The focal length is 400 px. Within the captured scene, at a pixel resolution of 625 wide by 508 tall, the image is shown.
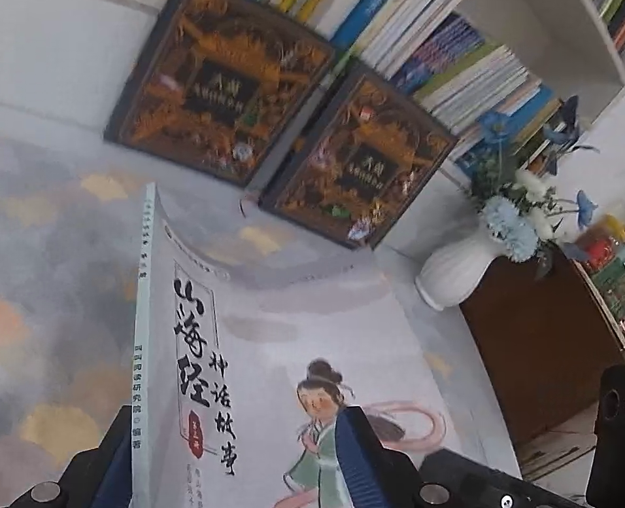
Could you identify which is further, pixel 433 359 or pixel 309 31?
pixel 433 359

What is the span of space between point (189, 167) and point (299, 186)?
144 mm

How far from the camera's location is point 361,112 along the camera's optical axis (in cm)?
48.4

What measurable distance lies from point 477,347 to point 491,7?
594mm

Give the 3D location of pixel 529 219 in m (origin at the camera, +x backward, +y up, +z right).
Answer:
(-0.564, 0.063, 0.343)

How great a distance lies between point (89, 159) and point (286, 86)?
24.1 centimetres

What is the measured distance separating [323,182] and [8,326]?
16.20 inches

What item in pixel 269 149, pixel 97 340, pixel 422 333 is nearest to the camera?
pixel 97 340

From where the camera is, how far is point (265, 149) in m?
0.503

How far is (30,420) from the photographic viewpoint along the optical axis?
181 millimetres

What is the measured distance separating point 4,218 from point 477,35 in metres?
0.666

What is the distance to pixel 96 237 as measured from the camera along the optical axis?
319 mm

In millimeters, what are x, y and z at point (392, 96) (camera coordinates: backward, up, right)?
(-482, 202, 107)

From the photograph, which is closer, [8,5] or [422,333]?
[8,5]

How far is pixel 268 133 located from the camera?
488mm

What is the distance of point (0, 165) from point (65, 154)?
8.2 cm

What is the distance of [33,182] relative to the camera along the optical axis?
316 mm

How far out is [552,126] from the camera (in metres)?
0.564

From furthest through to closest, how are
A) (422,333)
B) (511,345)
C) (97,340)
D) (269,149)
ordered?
(511,345)
(422,333)
(269,149)
(97,340)

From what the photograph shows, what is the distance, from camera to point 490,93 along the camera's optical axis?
1.908 ft

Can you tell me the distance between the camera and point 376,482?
80mm

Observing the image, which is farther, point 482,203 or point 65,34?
point 482,203

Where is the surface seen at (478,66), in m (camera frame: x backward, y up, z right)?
(-0.545, 0.297, 0.268)
